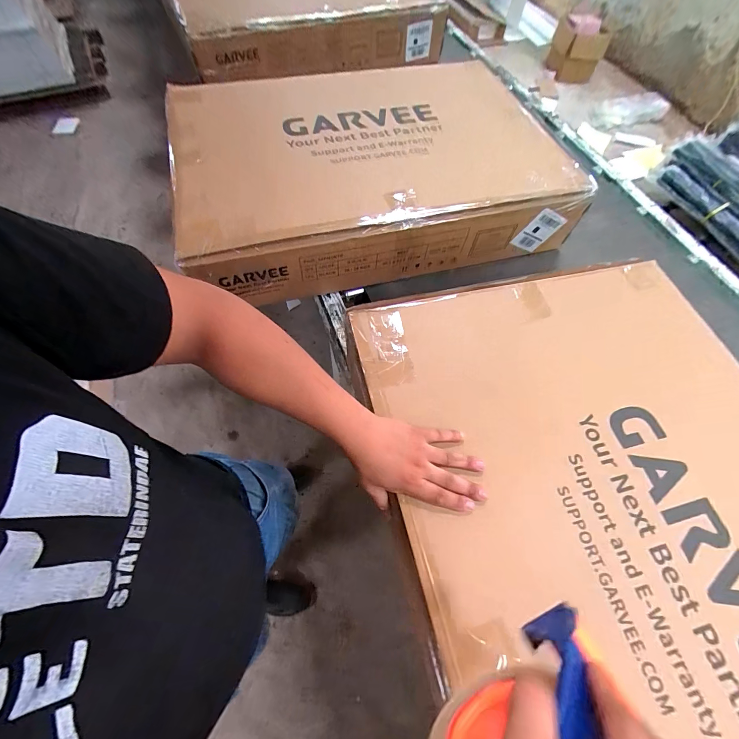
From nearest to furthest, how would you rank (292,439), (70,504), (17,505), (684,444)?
(17,505) < (70,504) < (684,444) < (292,439)

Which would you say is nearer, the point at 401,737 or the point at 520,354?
the point at 520,354

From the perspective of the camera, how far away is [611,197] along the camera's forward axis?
1039mm

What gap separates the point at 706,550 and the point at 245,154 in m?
1.15

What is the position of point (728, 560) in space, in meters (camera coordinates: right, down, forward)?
(0.440, 0.234, 0.405)

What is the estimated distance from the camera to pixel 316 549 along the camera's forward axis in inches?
48.96

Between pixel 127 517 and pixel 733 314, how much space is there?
123.3cm

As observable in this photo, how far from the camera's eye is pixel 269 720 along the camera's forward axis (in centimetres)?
101.7

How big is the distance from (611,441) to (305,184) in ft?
2.70

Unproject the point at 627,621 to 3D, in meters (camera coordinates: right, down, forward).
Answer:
(0.289, 0.282, 0.370)

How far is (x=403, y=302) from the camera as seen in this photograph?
22.18 inches

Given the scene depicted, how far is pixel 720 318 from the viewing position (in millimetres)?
802

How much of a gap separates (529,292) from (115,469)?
0.60 m

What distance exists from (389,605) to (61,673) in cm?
127.0

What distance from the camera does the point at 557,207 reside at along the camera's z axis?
73.6cm

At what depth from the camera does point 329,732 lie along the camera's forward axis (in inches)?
40.08

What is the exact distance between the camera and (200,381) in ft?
4.87

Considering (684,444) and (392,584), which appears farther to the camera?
(392,584)

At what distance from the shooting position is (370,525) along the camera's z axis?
1.26 m

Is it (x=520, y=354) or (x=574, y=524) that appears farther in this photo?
(x=520, y=354)

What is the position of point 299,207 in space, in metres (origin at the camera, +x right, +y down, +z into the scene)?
(-0.188, -0.432, 0.885)

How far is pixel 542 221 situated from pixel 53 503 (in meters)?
0.91

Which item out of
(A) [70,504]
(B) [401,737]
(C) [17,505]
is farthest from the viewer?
(B) [401,737]
